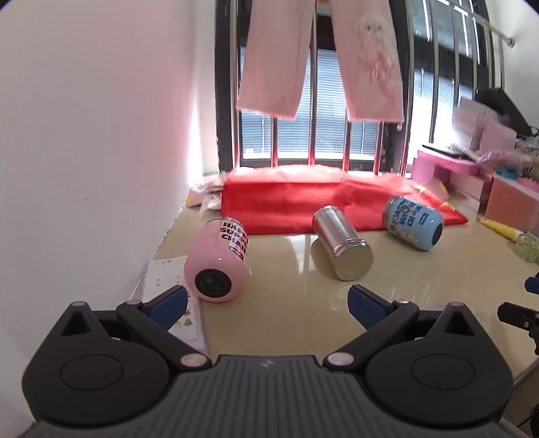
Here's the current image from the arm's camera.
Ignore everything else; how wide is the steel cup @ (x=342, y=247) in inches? 2.3
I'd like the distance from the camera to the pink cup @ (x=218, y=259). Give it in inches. 11.3
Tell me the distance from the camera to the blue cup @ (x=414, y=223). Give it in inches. 16.2
